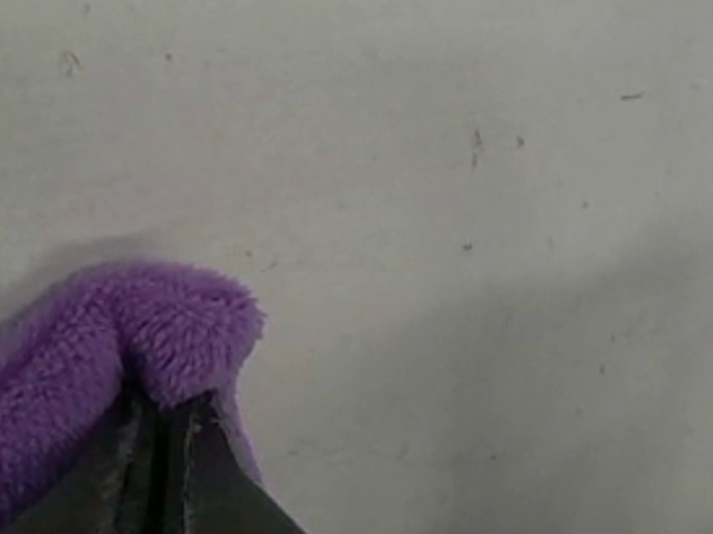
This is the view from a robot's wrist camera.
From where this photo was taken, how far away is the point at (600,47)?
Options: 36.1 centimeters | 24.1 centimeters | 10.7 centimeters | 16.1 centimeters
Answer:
24.1 centimeters
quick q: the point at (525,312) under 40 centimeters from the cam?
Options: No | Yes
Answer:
Yes
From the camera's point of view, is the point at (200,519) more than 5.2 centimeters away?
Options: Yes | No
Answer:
Yes
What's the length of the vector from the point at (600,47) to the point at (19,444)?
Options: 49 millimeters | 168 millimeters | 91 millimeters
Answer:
168 millimeters
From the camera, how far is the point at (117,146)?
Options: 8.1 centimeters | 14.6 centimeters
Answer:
14.6 centimeters
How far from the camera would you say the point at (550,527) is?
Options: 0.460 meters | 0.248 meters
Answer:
0.248 meters
